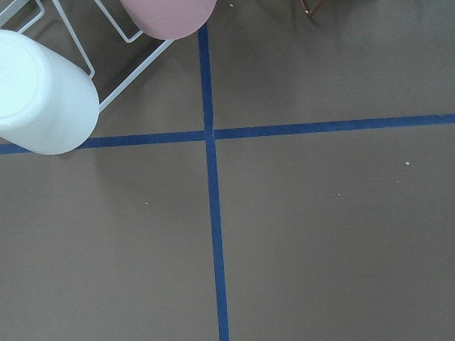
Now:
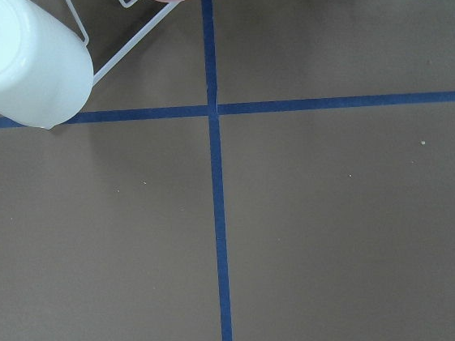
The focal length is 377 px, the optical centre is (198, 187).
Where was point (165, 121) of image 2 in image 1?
[165, 146]
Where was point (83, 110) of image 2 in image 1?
[89, 137]
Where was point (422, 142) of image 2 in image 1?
[407, 163]
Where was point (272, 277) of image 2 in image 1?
[267, 292]
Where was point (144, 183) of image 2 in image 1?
[146, 203]
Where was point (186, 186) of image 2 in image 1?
[185, 206]
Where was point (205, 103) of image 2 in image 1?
[202, 128]
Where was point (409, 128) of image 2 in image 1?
[394, 149]
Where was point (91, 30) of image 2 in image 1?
[96, 63]
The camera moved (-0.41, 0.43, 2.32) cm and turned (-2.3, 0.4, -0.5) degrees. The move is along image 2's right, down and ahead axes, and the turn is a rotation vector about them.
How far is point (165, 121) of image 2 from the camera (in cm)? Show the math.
In image 1: (165, 146)
Lens distortion: small
Corrected for the turn = (165, 146) rotated by (2.3, -0.4, 0.5) degrees = (163, 130)
Parallax in y = 130 − 121 = 9 px, too small to triangulate
Depth by eye ≈ 34.5 cm
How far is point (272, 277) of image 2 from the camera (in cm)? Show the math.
In image 1: (267, 292)
Lens distortion: small
Corrected for the turn = (267, 292) rotated by (2.3, -0.4, 0.5) degrees = (263, 276)
Parallax in x = 263 − 272 = -9 px, too small to triangulate
Depth by eye ≈ 35.5 cm
